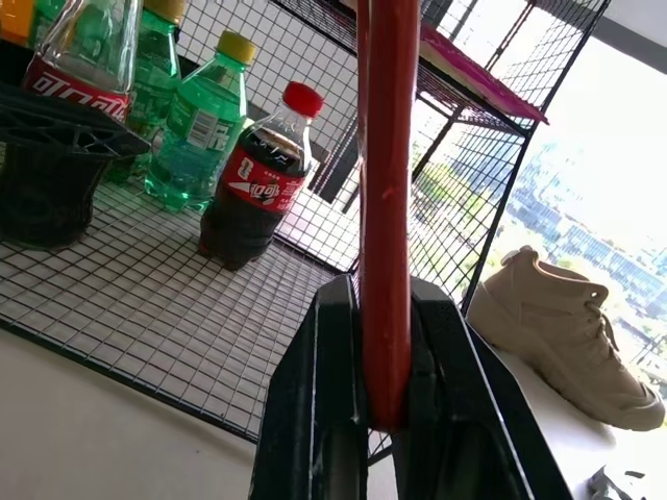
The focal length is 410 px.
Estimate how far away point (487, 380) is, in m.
0.062
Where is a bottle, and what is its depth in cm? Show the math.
Pixel: (265, 172)
Edges: (223, 259), (307, 86)
Apparent size = sqrt((307 - 223)^2 + (259 - 86)^2) = 192 px
Real size ≈ 14.8 cm
Depth = focal length * real size / apparent size = 410 * 14.8 / 192 = 31.6 cm
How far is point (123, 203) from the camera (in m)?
0.338
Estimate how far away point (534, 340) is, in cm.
48.9
